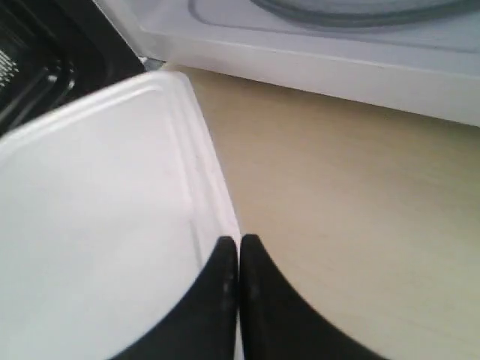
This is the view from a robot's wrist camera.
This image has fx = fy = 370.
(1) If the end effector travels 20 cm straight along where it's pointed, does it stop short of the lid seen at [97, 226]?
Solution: Nope.
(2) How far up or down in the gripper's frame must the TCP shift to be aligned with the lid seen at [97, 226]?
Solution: 41 mm down.
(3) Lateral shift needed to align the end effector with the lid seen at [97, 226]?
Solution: 83 mm to the left.
